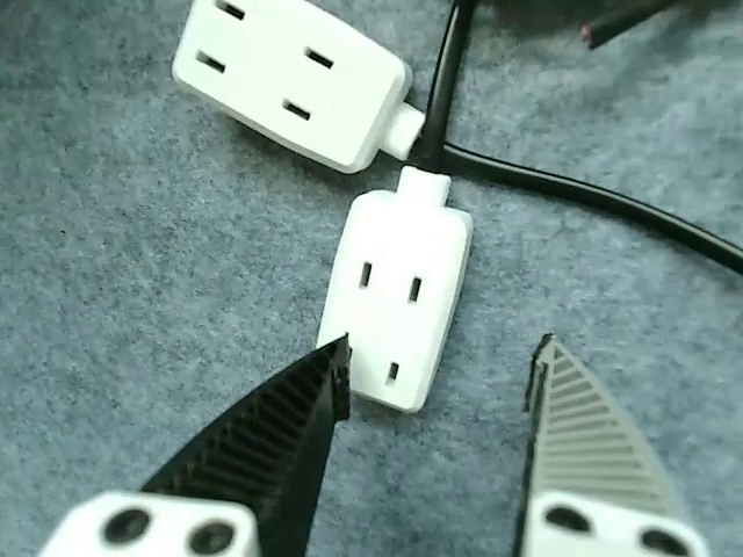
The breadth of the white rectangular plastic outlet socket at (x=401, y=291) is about 3 cm.
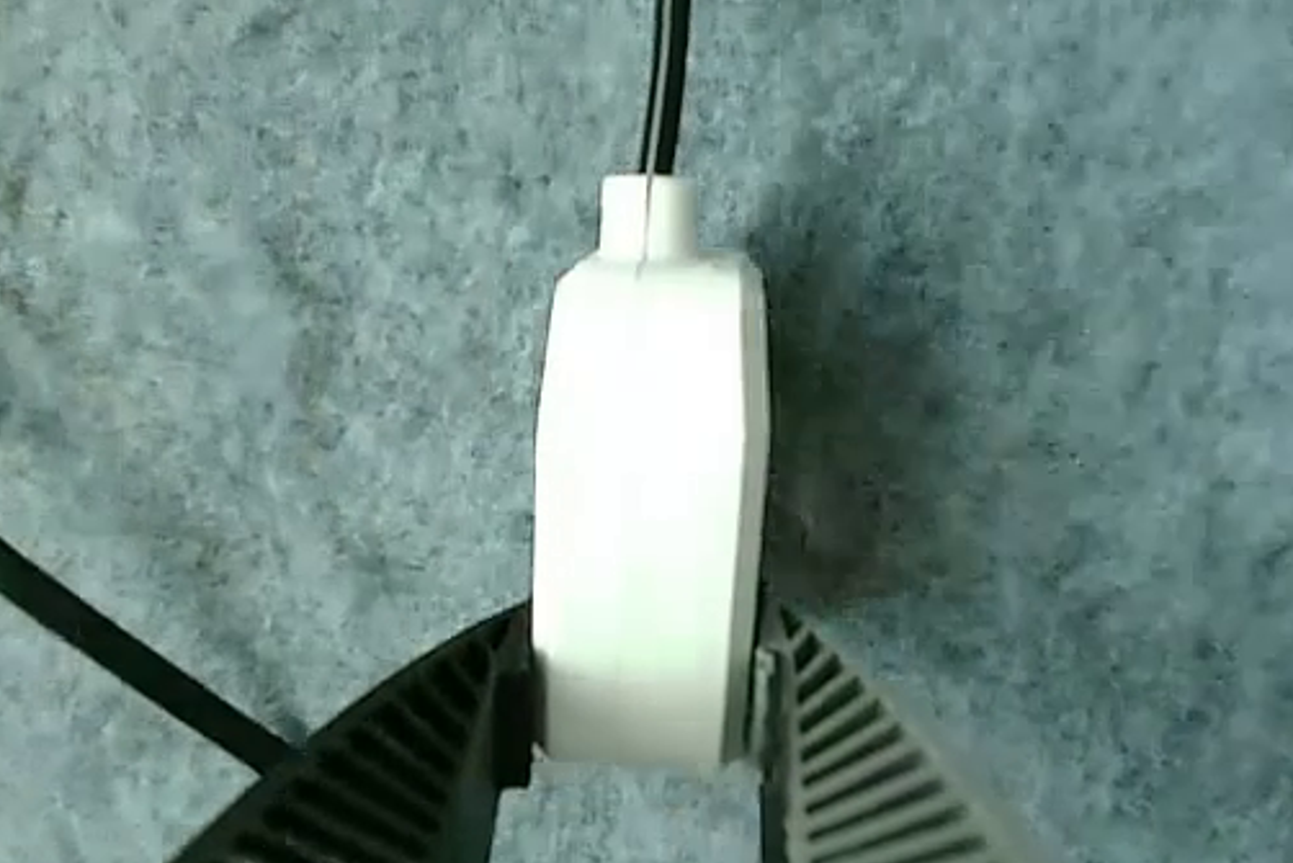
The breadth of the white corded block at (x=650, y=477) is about 2 cm.
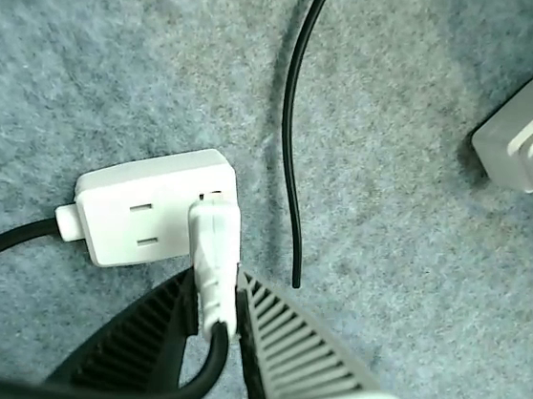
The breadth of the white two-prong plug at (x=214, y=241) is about 1 cm.
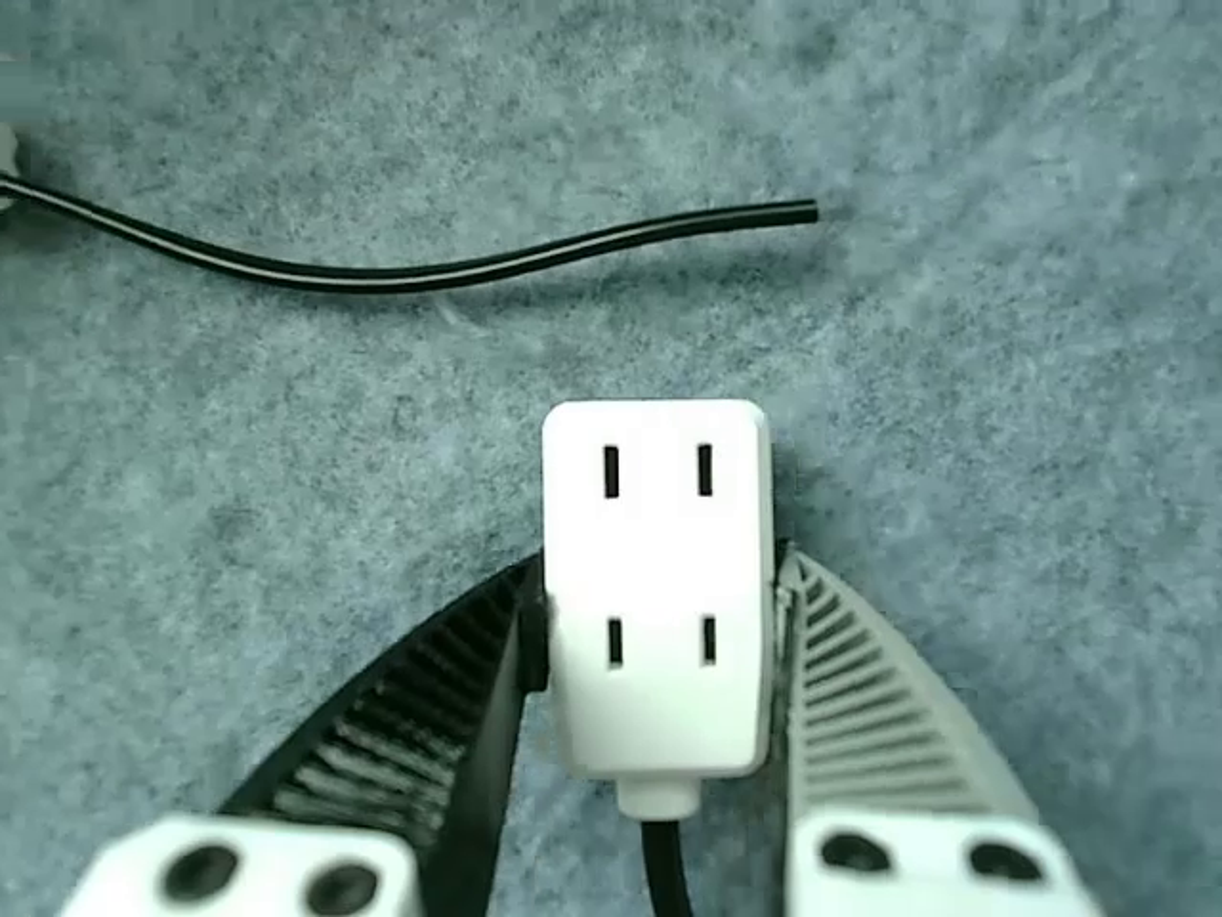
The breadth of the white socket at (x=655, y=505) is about 3 cm.
